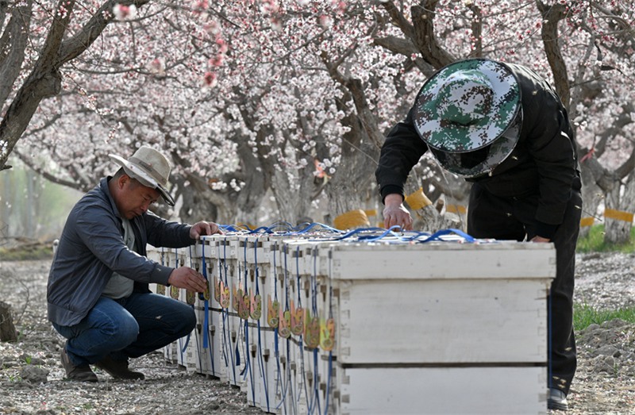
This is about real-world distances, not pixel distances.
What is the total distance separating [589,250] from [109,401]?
109ft

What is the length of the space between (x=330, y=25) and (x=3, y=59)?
23.8 feet

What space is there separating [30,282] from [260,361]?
3291 centimetres

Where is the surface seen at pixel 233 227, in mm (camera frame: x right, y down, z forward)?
(-631, 149, 14961)

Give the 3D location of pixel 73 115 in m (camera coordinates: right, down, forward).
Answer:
(-6.16, -2.32, 50.12)

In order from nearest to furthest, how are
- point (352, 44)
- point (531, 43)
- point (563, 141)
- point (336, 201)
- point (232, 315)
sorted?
point (563, 141)
point (232, 315)
point (352, 44)
point (531, 43)
point (336, 201)

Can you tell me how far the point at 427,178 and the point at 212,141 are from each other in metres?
7.28

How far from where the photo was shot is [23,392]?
1298 cm

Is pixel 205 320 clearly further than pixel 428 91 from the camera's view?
Yes

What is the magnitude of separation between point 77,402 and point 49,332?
9280mm

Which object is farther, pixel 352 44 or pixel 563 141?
pixel 352 44

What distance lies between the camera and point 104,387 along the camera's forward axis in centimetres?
1345

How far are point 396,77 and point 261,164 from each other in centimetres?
806

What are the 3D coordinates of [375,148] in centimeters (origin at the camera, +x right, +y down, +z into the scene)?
(102, -104, 3522)

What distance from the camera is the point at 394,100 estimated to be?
36.9 meters

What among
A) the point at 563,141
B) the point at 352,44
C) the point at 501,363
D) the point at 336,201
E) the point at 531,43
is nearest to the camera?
the point at 501,363

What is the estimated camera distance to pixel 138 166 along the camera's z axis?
1373 centimetres

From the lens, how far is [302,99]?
1559 inches

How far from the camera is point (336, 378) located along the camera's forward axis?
848 cm

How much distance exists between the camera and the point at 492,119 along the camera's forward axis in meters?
10.4

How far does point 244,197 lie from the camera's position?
48375 millimetres

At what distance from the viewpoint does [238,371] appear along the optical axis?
1280cm

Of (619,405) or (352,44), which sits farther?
(352,44)
